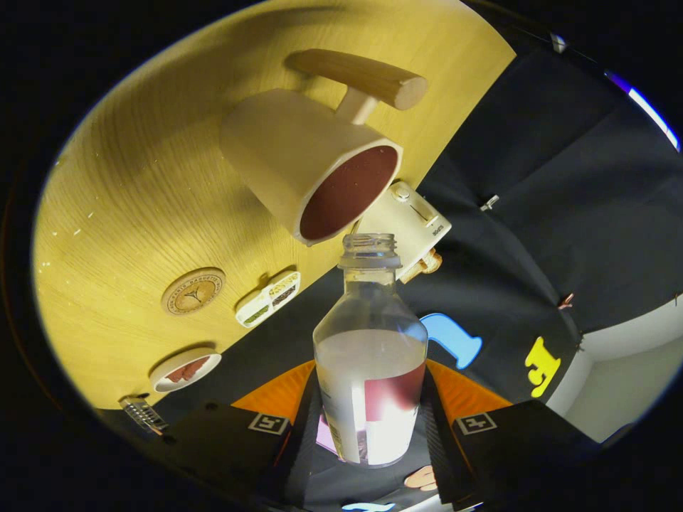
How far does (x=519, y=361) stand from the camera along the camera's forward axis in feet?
2.33

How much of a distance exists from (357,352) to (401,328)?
0.92 inches

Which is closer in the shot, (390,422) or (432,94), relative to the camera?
(390,422)

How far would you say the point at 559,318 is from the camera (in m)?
0.84

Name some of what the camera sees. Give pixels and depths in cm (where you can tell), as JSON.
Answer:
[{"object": "clear bottle", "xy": [370, 370]}, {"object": "cup", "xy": [309, 167], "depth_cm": 9.1}, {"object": "wooden table", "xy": [127, 185]}]

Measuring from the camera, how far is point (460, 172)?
0.95m

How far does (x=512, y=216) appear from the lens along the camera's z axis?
2.984 feet

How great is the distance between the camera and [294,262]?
1.305ft

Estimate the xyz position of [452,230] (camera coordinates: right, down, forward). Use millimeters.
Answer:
(485, -134, 946)

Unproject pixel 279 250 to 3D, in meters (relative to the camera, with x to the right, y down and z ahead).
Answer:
(-0.088, -0.009, 0.324)

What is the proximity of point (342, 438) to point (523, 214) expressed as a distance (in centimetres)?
122.4

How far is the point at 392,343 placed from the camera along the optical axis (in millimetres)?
94

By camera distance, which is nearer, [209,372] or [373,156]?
[373,156]

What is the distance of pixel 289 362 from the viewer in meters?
0.61

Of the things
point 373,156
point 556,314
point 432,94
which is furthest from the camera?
point 556,314

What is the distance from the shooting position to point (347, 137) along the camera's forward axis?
0.307 ft

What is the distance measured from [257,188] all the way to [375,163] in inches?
3.06

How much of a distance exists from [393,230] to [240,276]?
11.48 inches
